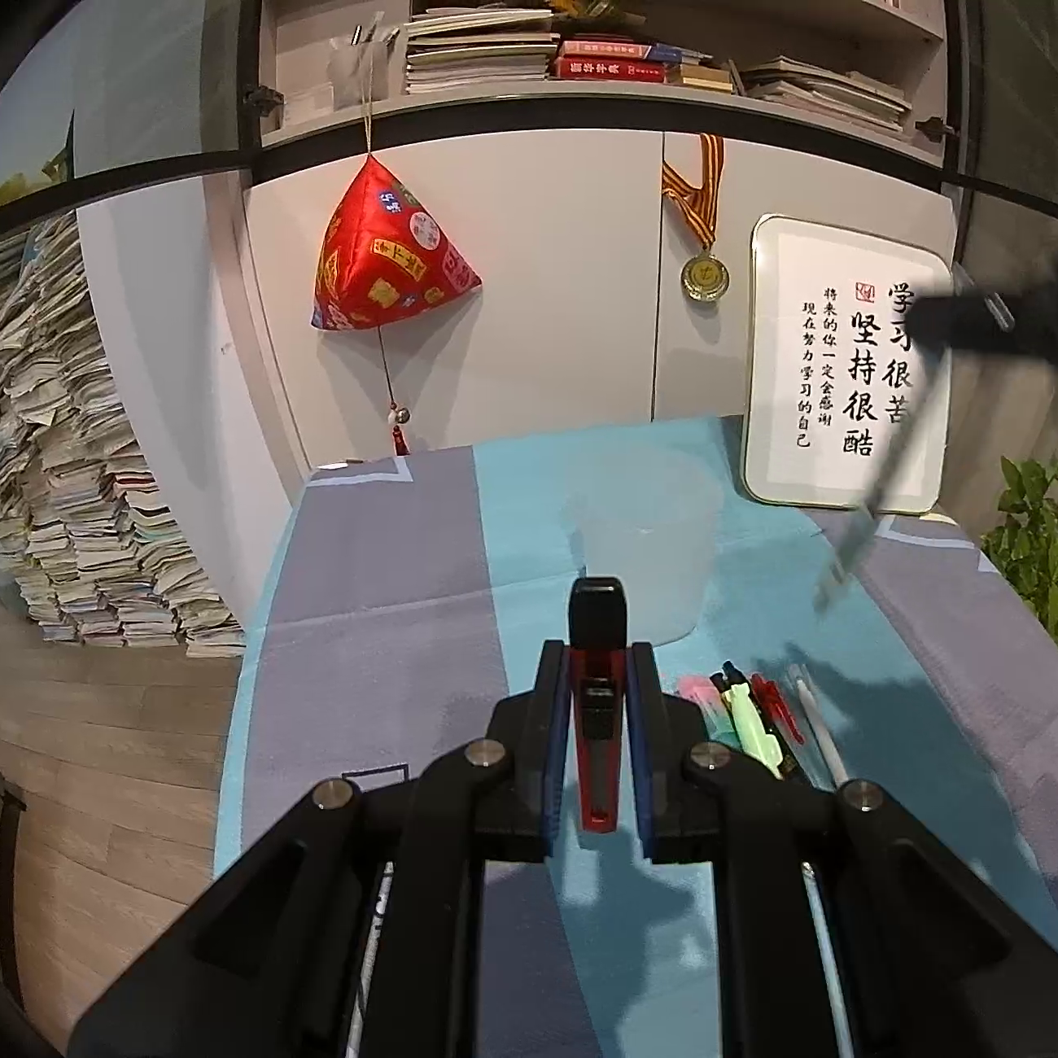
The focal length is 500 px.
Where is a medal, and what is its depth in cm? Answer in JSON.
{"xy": [706, 277], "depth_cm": 58.1}
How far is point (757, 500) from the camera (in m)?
0.392
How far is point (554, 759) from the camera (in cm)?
8.2
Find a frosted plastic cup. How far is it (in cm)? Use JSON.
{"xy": [666, 553], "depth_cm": 24.0}
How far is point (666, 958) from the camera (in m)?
0.155
